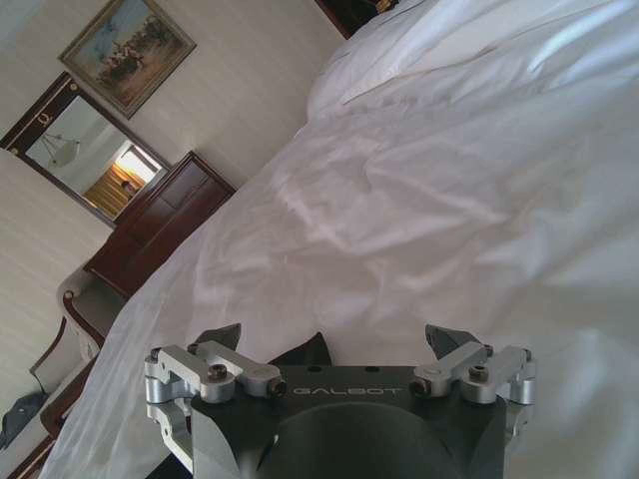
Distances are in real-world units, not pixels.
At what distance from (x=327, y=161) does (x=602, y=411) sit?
58.5 cm

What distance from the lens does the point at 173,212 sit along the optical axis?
2882 millimetres

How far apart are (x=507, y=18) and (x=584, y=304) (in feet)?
1.501

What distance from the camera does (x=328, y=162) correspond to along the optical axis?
695 millimetres

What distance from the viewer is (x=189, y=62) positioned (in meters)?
3.069

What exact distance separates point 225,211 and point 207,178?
176.9 centimetres

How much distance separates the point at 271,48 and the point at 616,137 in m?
3.343

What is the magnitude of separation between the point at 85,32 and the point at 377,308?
3459 millimetres

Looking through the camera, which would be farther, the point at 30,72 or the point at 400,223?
the point at 30,72

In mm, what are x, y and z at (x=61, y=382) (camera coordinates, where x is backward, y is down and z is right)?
(-3221, 1166, -2107)

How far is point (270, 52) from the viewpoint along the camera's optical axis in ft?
10.470

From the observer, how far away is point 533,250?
0.816 ft

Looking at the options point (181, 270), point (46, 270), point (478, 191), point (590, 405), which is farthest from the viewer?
point (46, 270)

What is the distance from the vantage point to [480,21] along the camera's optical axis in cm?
54.3

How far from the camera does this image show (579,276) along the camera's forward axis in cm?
21.1

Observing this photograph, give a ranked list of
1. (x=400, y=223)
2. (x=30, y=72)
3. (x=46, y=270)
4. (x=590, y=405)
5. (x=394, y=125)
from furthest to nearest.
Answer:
1. (x=46, y=270)
2. (x=30, y=72)
3. (x=394, y=125)
4. (x=400, y=223)
5. (x=590, y=405)

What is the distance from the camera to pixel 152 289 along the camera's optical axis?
1.237 m

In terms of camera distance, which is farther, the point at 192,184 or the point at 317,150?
the point at 192,184

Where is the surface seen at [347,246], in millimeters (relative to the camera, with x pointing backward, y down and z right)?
(-456, 5, 38)

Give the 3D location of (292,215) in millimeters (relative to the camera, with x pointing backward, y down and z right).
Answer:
(-678, -48, -40)

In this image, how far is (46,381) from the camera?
327.3 cm

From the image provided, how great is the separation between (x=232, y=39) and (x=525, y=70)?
315.5 cm

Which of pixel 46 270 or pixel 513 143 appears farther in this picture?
pixel 46 270
